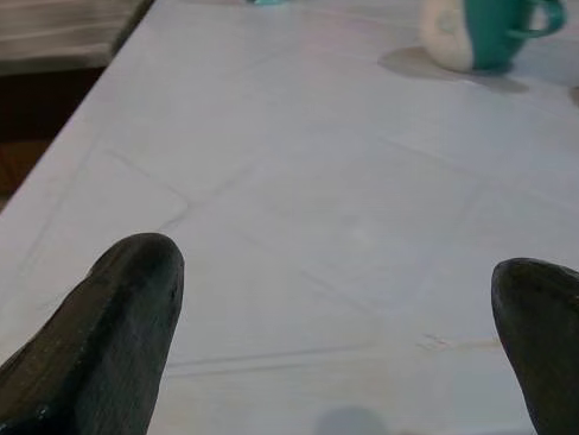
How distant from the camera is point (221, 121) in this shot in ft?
1.011

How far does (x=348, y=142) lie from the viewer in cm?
27.4

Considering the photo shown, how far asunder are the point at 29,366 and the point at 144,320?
0.020 meters

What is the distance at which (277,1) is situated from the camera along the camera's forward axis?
0.587m

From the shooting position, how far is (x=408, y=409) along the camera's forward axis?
0.442ft

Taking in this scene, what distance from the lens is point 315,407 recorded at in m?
0.137

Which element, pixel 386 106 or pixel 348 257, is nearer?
pixel 348 257

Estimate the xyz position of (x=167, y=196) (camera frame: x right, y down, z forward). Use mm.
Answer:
(-58, -10, 237)

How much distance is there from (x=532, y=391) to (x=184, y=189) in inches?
7.45

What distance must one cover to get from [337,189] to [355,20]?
1.058ft

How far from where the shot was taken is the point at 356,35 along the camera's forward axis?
0.447 meters

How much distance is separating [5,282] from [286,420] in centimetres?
12.9

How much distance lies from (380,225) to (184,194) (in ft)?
0.316

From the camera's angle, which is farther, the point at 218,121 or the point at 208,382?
the point at 218,121

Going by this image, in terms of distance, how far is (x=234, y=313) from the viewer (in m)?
0.169

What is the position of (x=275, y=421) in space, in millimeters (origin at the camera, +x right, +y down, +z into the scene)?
(-4, 57, 134)

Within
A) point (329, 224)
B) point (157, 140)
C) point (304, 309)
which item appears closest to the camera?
point (304, 309)

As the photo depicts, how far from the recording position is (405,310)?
16.6cm

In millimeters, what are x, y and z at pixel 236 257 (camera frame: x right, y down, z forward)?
(-21, 16, 195)

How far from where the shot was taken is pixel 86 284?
78 mm

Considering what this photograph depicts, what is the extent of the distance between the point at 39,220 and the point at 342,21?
37.2cm

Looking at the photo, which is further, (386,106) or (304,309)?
(386,106)

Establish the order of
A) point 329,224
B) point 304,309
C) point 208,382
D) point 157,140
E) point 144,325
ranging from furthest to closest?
point 157,140 → point 329,224 → point 304,309 → point 208,382 → point 144,325
